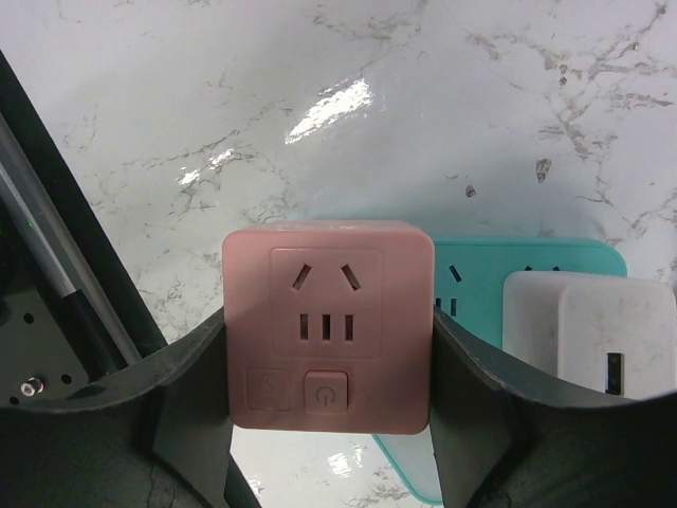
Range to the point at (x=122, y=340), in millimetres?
About 243 millimetres from the camera.
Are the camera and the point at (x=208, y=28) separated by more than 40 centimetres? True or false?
False
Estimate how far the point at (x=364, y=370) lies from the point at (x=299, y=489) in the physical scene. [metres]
It comes to 0.172 metres.
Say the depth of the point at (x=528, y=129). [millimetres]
It's 187 millimetres away.
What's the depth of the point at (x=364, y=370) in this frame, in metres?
That's 0.117 metres.
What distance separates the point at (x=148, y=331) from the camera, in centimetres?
Around 23.8 centimetres.
